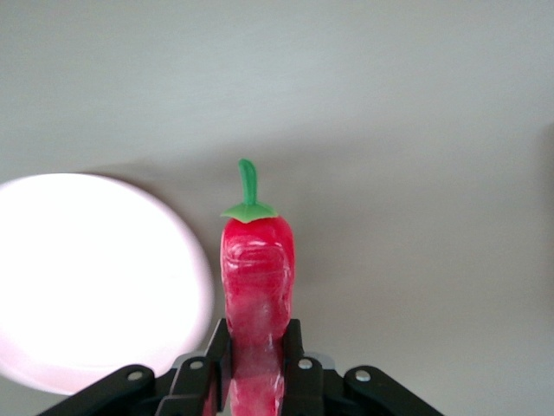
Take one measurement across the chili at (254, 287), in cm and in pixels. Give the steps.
True span ≈ 2.8 cm
Endpoints: (223, 287), (293, 287)
Span in pixels = 293 - 223 = 70 px
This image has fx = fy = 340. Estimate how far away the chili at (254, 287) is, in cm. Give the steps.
Distance from the camera = focal length × true span / span in pixels = 340 × 2.8 / 70 = 13.6 cm
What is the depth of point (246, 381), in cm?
14.1
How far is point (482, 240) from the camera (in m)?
0.32
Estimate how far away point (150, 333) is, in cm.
30.2
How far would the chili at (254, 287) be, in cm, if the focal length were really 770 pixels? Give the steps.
Distance from the camera = focal length × true span / span in pixels = 770 × 2.8 / 70 = 30.8 cm
